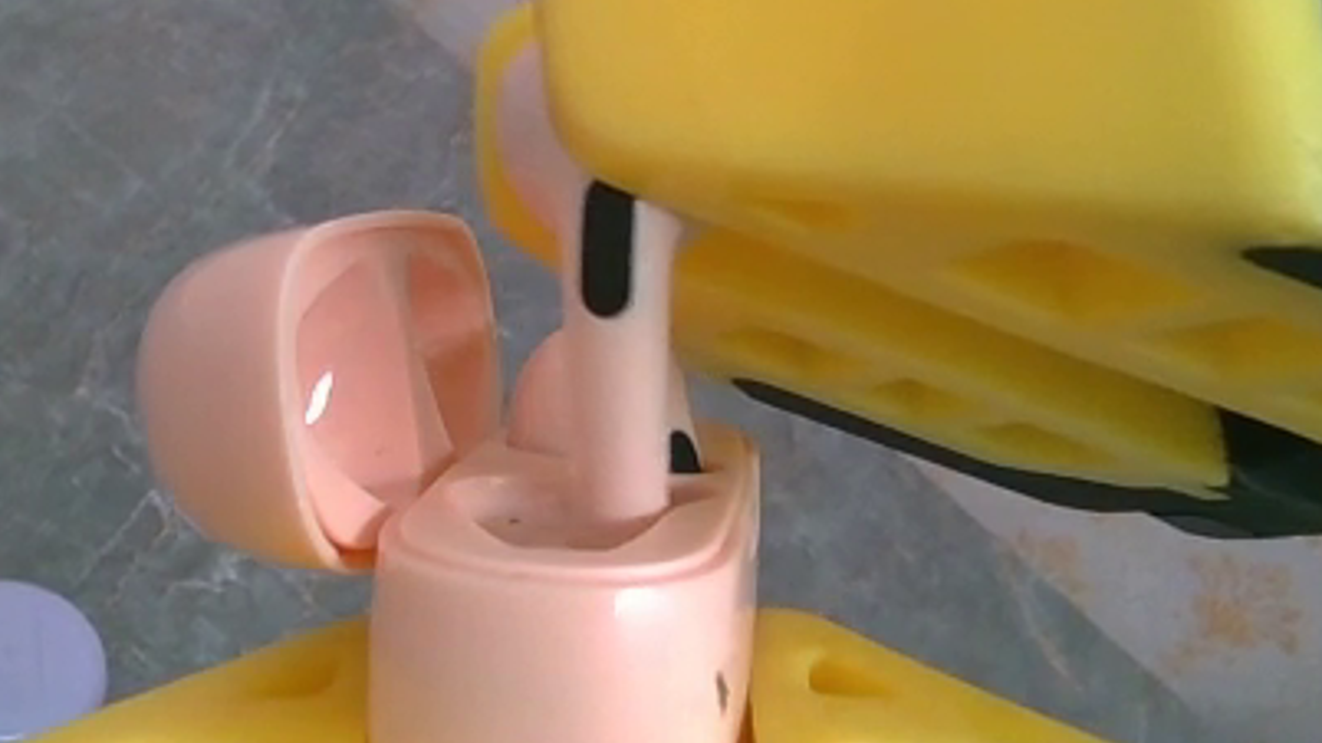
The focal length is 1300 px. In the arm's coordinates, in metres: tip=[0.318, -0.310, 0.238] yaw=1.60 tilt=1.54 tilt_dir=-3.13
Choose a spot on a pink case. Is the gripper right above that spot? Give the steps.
Pink case: pixel (570, 698)
Spot straight below the gripper: (569, 682)
Error right in the picture ≈ -0.011 m
Error up in the picture ≈ -0.022 m
Picture right, in the arm's axes = (cos(yaw), sin(yaw)) = (cos(1.60), sin(1.60)) = (-0.029, 1.000)
Picture up, in the arm's axes = (-sin(yaw), cos(yaw)) = (-1.000, -0.029)
Move = error right * picture right + error up * picture up = -0.011 * (-0.029, 1.000) + (-0.022) * (-1.000, -0.029) = (0.022, -0.010) m
Goal = tip + move = (0.318, -0.310) + (0.022, -0.010) = (0.340, -0.320) m
Distance to move = sqrt(0.022^2 + (-0.010)^2) = 0.024 m
Lined up (within 0.02 m)? 0.024 >= 0.02, so no
